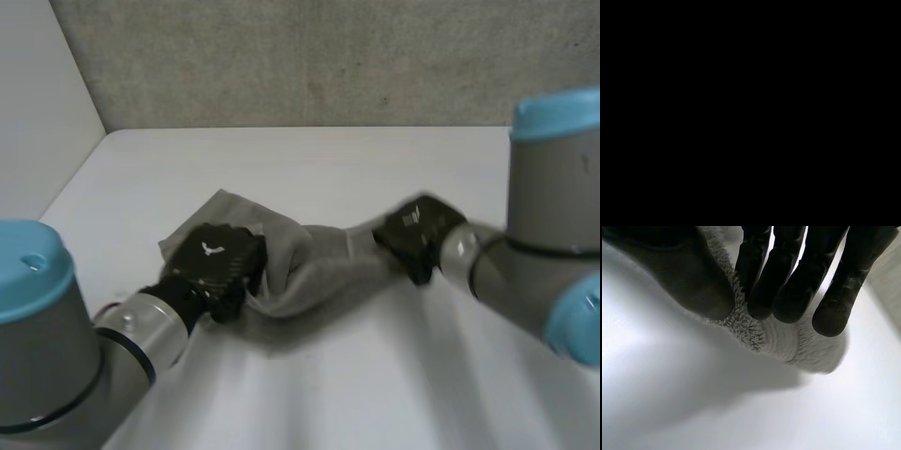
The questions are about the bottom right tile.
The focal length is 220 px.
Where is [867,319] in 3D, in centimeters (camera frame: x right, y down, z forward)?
(30.9, -4.9, 56.6)

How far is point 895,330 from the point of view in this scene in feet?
1.953

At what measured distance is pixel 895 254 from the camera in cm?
56.8

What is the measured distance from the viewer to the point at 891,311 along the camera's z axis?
1.965 ft

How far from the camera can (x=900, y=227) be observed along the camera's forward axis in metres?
0.548

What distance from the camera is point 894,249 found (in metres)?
0.567

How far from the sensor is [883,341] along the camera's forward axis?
1.815 feet

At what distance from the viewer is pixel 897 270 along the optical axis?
1.872 feet

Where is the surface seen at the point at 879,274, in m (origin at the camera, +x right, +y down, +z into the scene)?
(0.367, -0.181, 0.606)

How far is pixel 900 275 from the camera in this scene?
22.28 inches

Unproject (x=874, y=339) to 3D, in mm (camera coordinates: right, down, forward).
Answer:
(316, 3, 544)

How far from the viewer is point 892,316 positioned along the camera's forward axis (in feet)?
1.958
